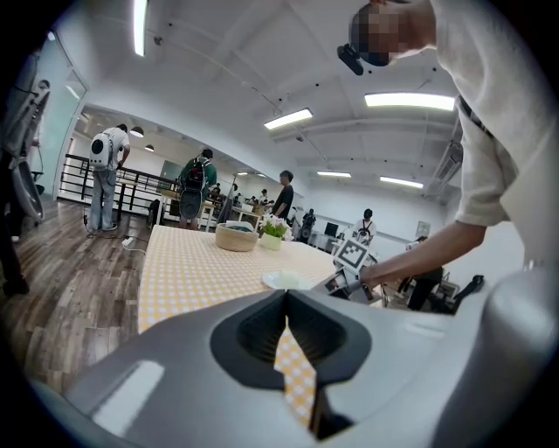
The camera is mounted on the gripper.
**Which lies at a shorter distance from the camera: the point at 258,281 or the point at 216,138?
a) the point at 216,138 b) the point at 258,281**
b) the point at 258,281

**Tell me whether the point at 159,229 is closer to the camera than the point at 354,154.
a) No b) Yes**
b) Yes

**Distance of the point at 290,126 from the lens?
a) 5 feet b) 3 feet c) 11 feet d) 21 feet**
c) 11 feet

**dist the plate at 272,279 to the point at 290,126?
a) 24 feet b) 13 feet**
b) 13 feet

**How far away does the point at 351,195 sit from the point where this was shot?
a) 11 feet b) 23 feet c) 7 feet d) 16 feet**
d) 16 feet

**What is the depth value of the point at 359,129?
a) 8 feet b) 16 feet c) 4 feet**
a) 8 feet

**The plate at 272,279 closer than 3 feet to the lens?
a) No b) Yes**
b) Yes

